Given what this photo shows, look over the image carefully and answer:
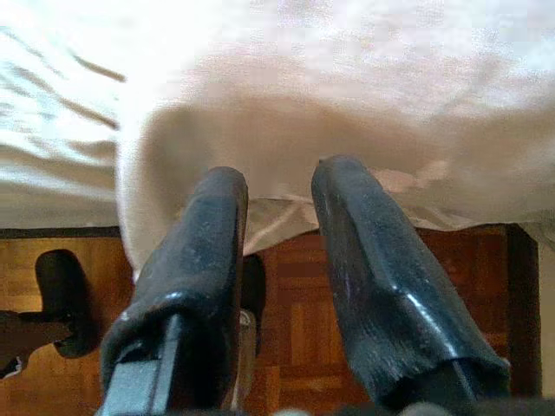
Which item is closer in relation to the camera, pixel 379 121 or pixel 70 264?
pixel 379 121

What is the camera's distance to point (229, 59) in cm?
12.6

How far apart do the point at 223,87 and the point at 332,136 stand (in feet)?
0.15

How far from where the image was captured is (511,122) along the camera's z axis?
138 mm

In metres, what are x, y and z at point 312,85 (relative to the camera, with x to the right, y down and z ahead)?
(0.013, -0.043, 0.128)

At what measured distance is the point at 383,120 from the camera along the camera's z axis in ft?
0.44

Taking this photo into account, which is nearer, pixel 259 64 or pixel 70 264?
pixel 259 64

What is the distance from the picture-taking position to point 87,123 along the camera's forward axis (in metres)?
0.22

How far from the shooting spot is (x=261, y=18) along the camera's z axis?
12.5 cm

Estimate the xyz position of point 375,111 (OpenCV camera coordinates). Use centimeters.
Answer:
(3.7, -3.5, 13.3)

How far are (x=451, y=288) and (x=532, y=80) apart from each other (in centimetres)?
11.3

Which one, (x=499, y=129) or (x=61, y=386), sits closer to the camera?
(x=499, y=129)

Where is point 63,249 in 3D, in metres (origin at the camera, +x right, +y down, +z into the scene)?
(-0.413, 0.088, 0.676)

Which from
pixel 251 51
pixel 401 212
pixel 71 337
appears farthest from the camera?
pixel 71 337

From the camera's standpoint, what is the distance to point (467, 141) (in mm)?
143

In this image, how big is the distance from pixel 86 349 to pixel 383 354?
0.76 m

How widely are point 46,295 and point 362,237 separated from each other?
744mm

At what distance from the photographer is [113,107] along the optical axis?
22.0 cm

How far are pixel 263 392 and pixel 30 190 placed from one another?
668 mm

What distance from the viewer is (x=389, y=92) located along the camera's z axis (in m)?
0.13

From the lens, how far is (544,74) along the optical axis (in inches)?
5.04

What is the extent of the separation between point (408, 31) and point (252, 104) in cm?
6.3

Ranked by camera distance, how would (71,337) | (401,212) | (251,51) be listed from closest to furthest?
(401,212)
(251,51)
(71,337)
